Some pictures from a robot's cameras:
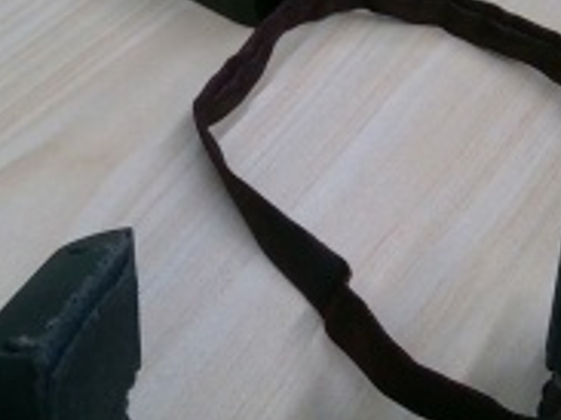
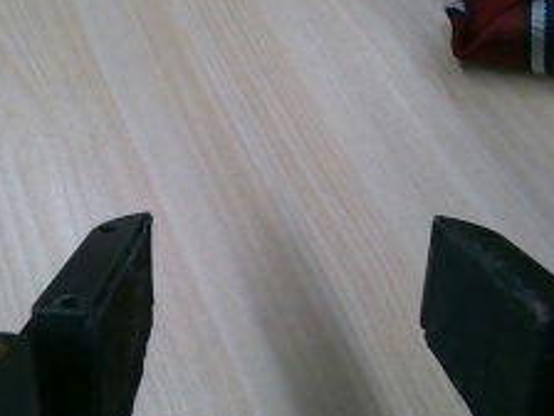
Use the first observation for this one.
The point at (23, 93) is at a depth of 19.9 centimeters.
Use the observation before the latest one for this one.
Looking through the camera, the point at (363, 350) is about 15.3 centimeters away.
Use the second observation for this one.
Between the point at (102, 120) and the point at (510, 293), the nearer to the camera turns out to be the point at (510, 293).
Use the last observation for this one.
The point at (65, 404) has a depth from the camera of 7.0 centimeters.
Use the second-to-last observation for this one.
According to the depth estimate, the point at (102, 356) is 8.5 centimeters from the camera.
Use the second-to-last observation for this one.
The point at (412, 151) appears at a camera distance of 19.2 centimeters.
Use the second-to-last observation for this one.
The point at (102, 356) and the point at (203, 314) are 7.7 centimeters apart.
